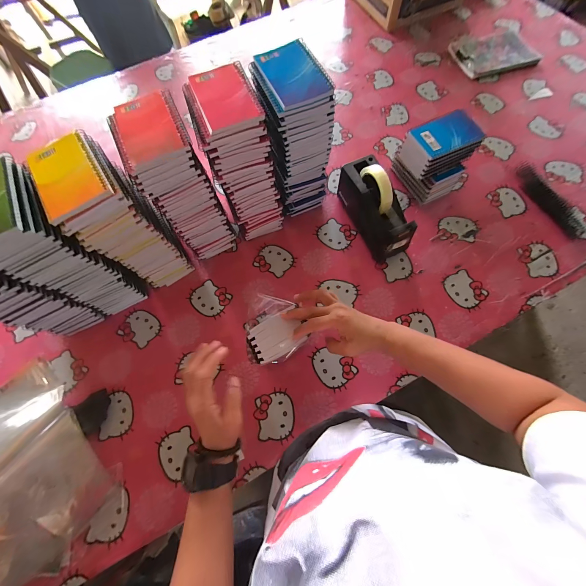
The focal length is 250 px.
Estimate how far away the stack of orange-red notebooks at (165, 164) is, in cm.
47.5
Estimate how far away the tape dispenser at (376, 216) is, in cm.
53.3
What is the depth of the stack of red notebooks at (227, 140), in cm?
49.1
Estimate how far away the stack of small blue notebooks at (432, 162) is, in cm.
56.4
